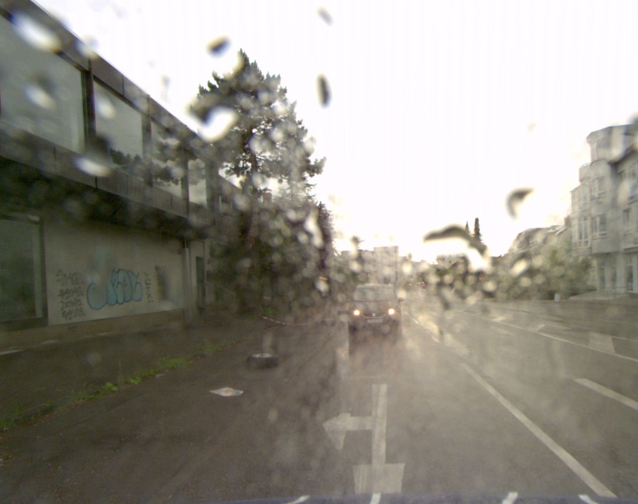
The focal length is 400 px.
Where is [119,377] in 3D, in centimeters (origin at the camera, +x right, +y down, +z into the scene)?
(-349, 228, 769)

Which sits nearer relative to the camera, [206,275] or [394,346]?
[394,346]

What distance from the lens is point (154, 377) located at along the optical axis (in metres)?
7.68

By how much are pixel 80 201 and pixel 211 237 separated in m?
7.64

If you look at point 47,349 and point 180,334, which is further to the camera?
point 180,334

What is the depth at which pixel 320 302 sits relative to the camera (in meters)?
39.7

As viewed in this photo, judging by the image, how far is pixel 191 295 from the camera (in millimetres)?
18247

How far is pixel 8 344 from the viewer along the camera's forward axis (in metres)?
9.96

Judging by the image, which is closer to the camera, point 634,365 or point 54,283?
point 634,365

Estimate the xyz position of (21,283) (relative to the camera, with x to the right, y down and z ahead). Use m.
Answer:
(-8.06, 0.97, 12.52)

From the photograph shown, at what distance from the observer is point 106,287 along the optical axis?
13.3m

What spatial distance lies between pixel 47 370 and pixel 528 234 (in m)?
76.2

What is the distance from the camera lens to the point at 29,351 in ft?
34.2

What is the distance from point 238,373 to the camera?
8.06 meters

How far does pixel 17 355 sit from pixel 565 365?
1175cm

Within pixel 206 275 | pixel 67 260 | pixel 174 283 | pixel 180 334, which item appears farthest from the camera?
pixel 206 275

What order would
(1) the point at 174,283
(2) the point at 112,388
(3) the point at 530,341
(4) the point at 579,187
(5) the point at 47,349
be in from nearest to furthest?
(2) the point at 112,388, (3) the point at 530,341, (5) the point at 47,349, (1) the point at 174,283, (4) the point at 579,187

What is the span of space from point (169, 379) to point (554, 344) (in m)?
9.12

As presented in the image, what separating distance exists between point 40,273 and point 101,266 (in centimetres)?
225

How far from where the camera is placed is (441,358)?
8.70 metres

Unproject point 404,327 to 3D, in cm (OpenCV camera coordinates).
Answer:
(352, 304, 1572)

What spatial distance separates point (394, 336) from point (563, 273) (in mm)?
31049

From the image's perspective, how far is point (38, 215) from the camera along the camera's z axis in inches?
437
